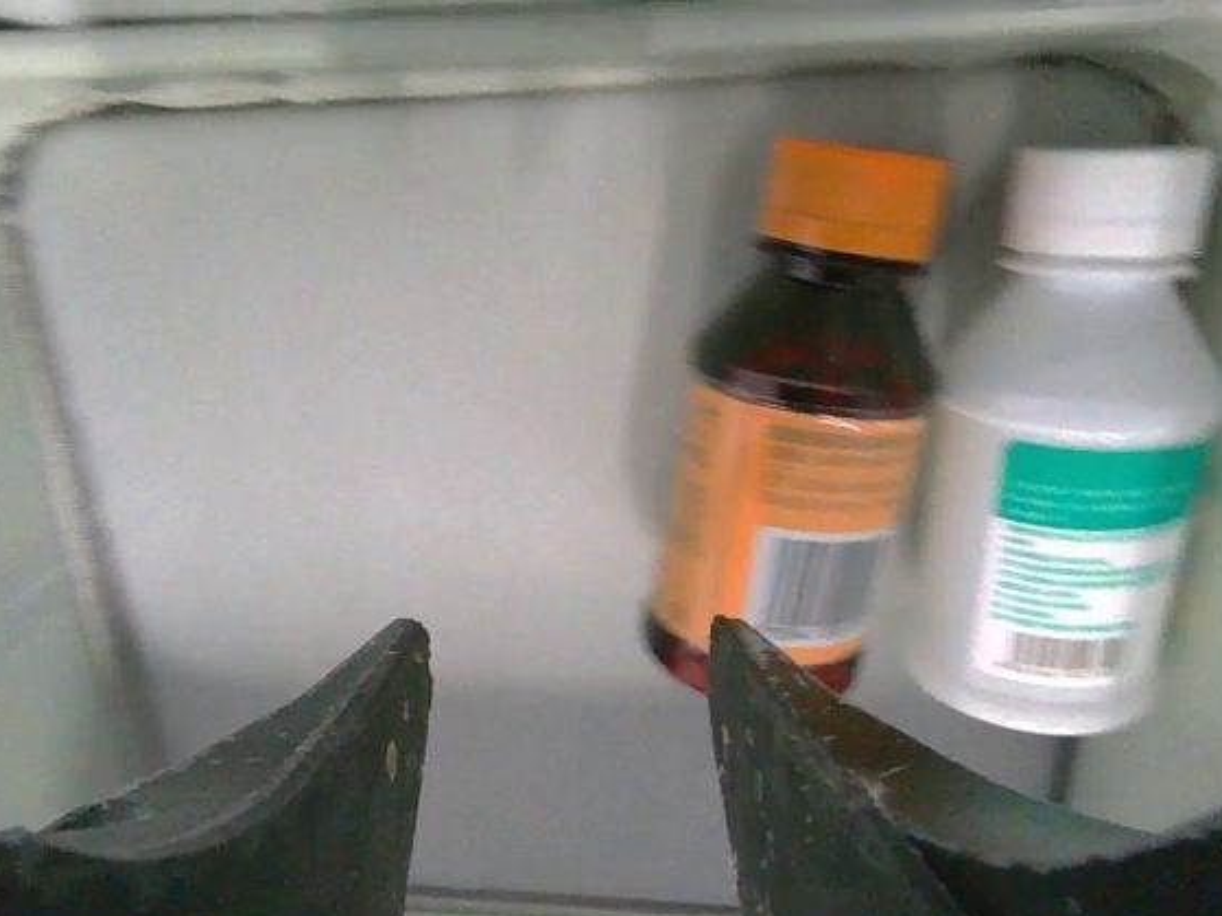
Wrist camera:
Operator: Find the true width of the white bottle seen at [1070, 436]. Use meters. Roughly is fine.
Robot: roughly 0.04 m
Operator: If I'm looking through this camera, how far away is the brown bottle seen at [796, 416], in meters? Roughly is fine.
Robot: roughly 0.16 m
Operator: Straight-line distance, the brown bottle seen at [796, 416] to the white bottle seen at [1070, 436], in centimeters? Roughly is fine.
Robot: roughly 4 cm
